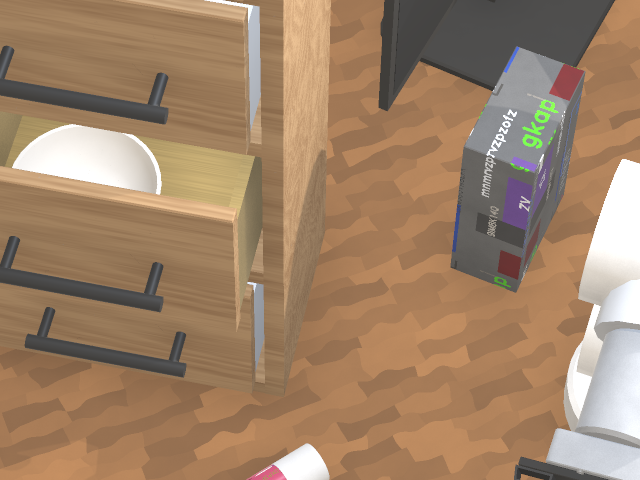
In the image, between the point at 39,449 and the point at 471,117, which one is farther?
the point at 471,117

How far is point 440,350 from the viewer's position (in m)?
1.831

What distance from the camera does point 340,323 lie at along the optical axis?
72.57 inches

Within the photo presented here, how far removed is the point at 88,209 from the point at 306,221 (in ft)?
0.815

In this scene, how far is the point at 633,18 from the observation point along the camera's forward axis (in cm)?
201.9

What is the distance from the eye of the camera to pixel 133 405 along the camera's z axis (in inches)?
70.85

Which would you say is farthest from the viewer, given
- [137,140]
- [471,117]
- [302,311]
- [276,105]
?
[471,117]

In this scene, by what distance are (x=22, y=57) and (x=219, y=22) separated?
0.150 metres

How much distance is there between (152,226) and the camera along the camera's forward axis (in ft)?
5.053

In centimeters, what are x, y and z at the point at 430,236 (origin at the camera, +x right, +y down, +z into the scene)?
(9.1, -0.3, 189.0)

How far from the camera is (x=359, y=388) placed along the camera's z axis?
5.940 ft

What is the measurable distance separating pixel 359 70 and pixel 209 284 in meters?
0.449

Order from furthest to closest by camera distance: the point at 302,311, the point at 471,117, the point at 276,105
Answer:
the point at 471,117 → the point at 302,311 → the point at 276,105

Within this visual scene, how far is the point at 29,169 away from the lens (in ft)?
5.517

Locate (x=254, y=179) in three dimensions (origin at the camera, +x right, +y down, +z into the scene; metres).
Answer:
(-0.045, -0.042, 1.597)

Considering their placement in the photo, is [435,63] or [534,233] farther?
[435,63]

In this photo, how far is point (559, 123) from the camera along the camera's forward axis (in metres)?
1.746

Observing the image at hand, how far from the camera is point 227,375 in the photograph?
1772mm

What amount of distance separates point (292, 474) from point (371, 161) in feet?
1.049

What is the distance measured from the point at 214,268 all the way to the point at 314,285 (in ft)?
0.995

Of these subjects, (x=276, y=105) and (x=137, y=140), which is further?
(x=137, y=140)

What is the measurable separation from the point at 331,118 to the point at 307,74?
37.2cm

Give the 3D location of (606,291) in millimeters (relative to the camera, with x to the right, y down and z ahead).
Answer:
(194, 35, 1563)
